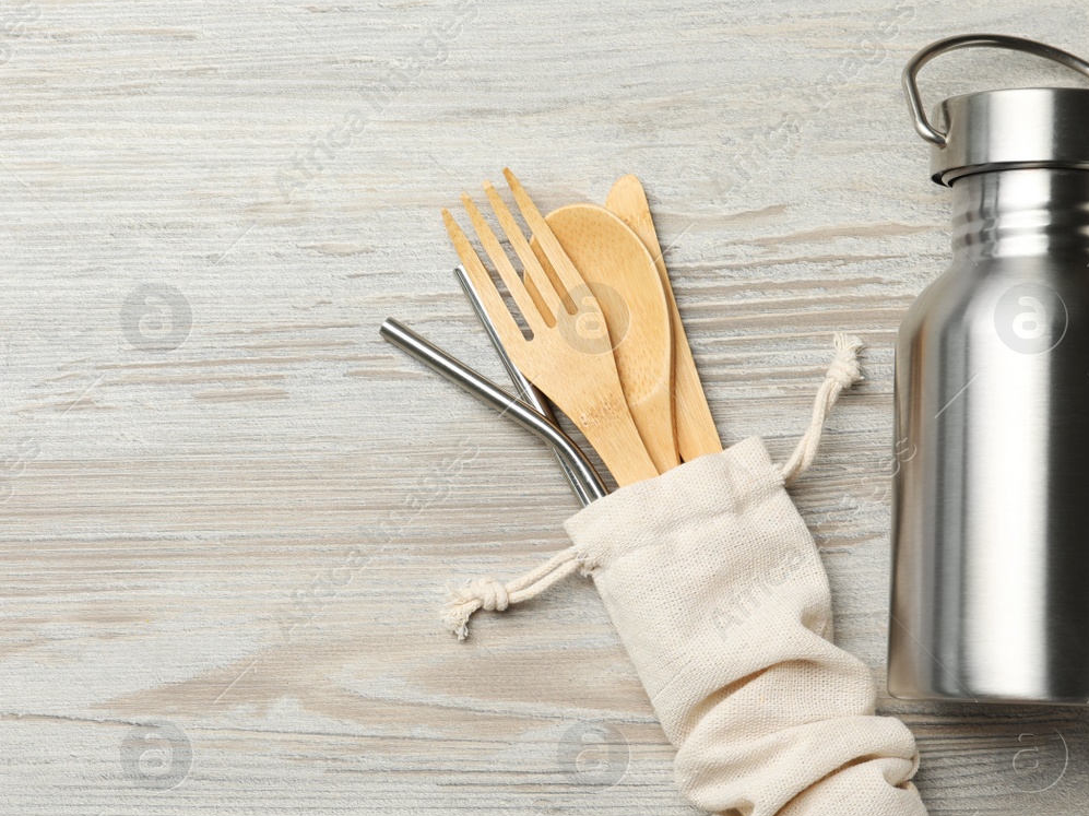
### How far off is the metal water bottle from whoever took this picture? Reply in plain English.
About 363 mm.

### How far off is the drawstring cord near (572, 555) from whoever took this picture? Reply in plain English.
About 405 mm.

### How far off is the bamboo fork from whoever took this picture? Reply in plain English.
About 408 mm.

### How far off is the beige fabric pouch from whoever took this picture? Reply in plain English.
About 390 mm.

### How far off is the stainless steel straw near (520, 380) from whoever took this picture? Reply in plain English.
About 412 mm.

### How far off is the surface at (157, 1) from whoever took this picture? Reply in plain English.
About 427 mm.

### Under 800 mm from the camera, the surface at (640, 238)? Reply YES or NO.
YES

### How far would I have to move to get from the drawstring cord near (572, 555) to the bamboo fork near (555, 328) in a straight line? Reply in plain English.
Roughly 69 mm in a straight line.

